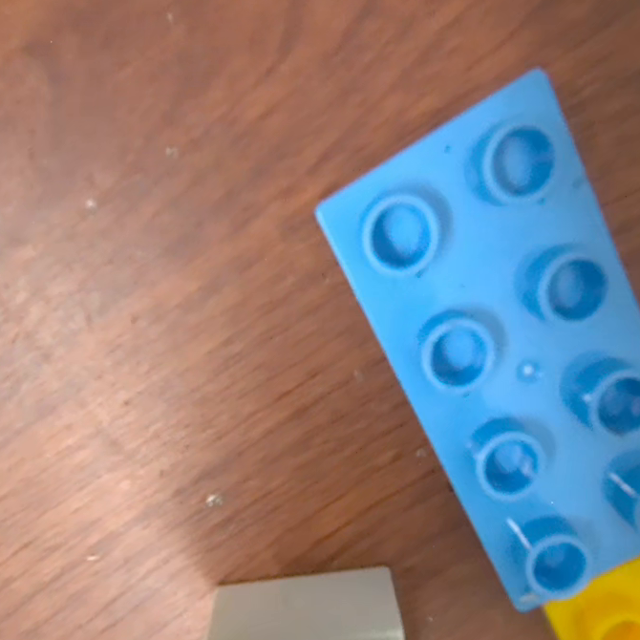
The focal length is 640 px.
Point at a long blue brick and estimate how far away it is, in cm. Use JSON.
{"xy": [471, 242], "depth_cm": 8.0}
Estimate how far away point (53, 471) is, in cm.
10.8
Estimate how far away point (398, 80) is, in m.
0.091
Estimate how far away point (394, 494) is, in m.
0.109
